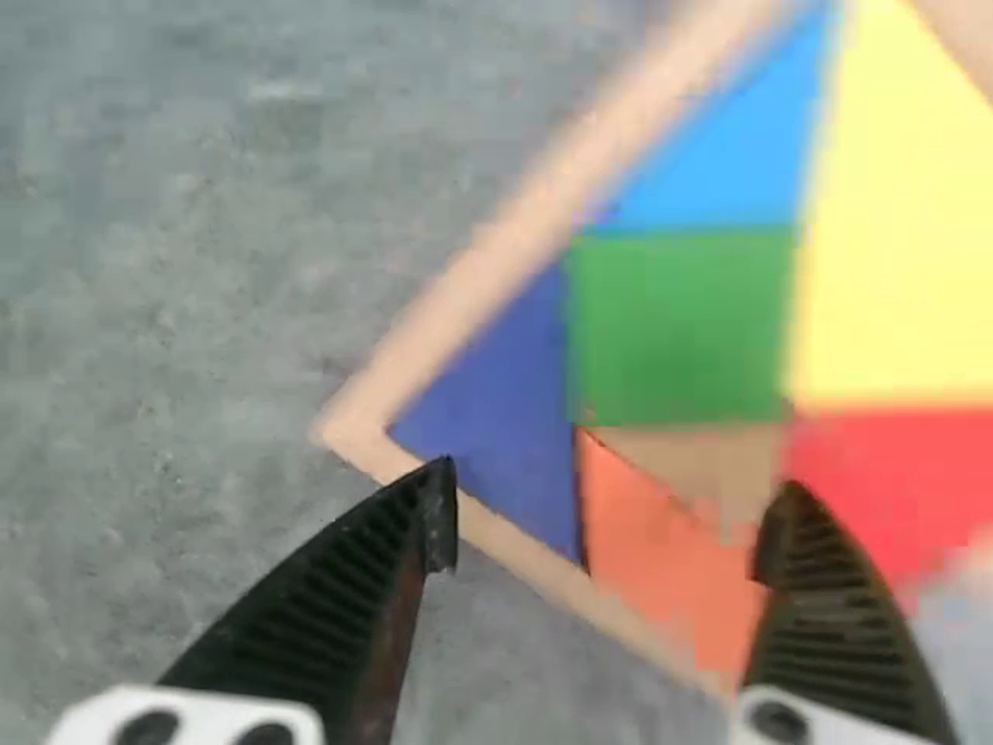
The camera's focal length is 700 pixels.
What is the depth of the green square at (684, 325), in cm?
11.8
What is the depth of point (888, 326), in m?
0.117
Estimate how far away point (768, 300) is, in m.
0.115
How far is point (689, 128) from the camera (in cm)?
10.7
